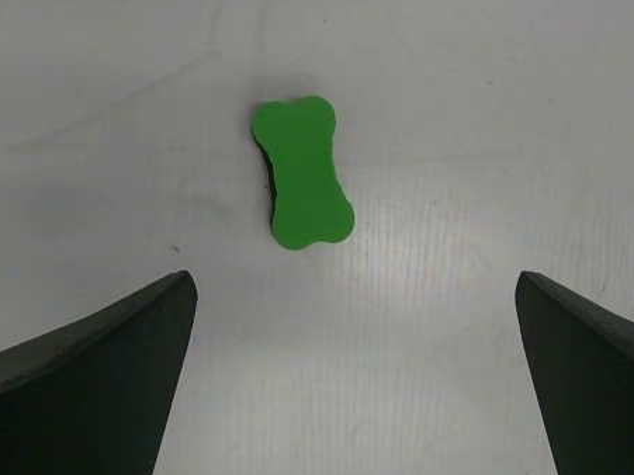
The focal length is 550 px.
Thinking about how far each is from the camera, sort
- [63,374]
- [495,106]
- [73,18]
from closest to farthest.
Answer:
[63,374]
[73,18]
[495,106]

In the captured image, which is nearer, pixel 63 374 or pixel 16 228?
pixel 63 374

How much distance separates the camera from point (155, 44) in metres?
0.27

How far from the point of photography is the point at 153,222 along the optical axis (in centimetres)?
27.4

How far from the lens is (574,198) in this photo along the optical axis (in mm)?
308

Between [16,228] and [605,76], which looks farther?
[605,76]

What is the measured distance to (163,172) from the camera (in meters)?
0.27

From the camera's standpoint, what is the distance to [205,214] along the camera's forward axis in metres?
0.28

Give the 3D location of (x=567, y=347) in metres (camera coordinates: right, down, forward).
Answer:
(0.052, 0.023, 0.110)

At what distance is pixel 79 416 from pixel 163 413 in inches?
1.59

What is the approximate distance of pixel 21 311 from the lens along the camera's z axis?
0.27 meters

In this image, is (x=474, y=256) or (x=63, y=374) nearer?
(x=63, y=374)

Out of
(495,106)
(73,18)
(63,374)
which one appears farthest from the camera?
(495,106)

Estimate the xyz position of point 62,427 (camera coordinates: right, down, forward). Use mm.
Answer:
(-39, 29, 89)

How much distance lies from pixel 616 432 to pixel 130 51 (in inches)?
10.10

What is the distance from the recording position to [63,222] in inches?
10.54

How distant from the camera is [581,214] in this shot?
0.31m

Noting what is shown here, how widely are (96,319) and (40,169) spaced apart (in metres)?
0.18

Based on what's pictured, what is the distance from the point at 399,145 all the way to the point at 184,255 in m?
0.12

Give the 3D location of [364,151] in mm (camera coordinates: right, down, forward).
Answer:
(25, -45, 287)

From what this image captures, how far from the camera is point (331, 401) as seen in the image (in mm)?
293

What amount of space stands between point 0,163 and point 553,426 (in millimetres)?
255

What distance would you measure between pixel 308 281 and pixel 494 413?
0.433 feet
